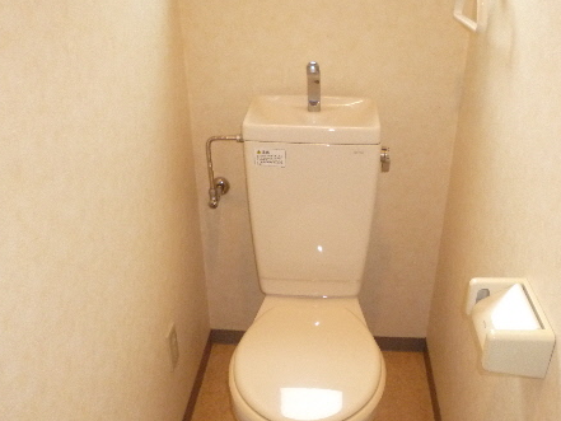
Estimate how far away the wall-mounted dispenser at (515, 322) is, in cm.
91.8
